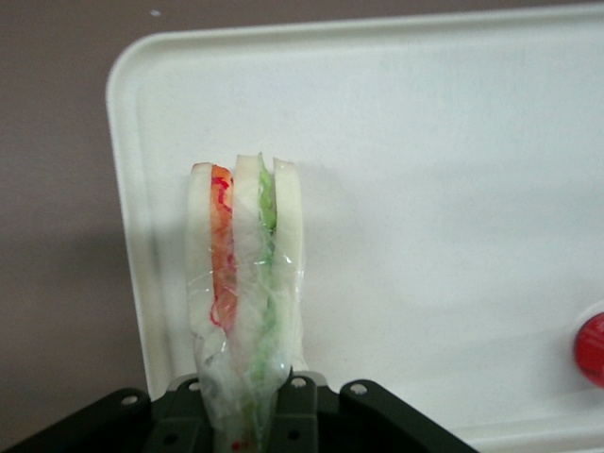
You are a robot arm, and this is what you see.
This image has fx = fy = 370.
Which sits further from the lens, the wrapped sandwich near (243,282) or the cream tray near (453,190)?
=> The cream tray
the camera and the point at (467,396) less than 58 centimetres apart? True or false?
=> True
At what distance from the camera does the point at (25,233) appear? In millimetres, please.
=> 207 millimetres
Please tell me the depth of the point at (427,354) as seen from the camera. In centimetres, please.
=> 22.7 centimetres
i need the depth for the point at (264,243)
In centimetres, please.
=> 12.5 centimetres
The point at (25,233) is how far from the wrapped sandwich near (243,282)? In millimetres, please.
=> 165 millimetres
